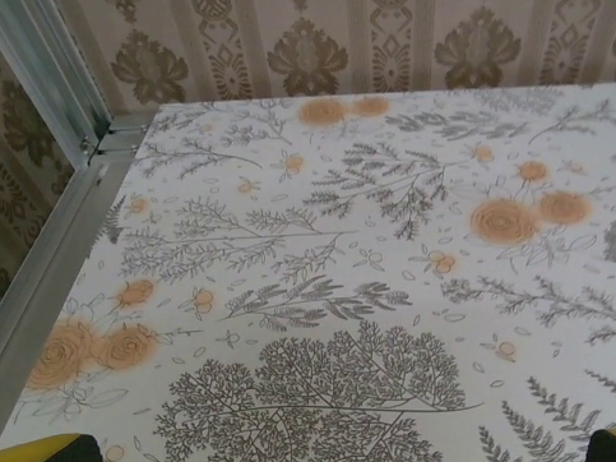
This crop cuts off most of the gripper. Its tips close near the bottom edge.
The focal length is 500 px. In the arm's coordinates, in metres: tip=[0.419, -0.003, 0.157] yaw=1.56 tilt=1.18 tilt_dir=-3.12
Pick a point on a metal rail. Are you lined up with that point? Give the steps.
Metal rail: at (36, 298)
Going straight down, the gripper lands: below the picture
Error right in the picture ~ -0.215 m
Error up in the picture ~ 0.170 m
Picture right, in the arm's axes = (cos(yaw), sin(yaw)) = (cos(1.56), sin(1.56)) = (0.011, 1.000)
Picture up, in the arm's axes = (-sin(yaw), cos(yaw)) = (-1.000, 0.011)
Move = error right * picture right + error up * picture up = -0.215 * (0.011, 1.000) + 0.170 * (-1.000, 0.011) = (-0.172, -0.213) m
New position = tip + move = (0.419, -0.003) + (-0.172, -0.213) = (0.247, -0.216) m
Length of the move = sqrt((-0.172)**2 + (-0.213)**2) = 0.274 m
Lined up (within 0.02 m)? 0.274 >= 0.02, so no
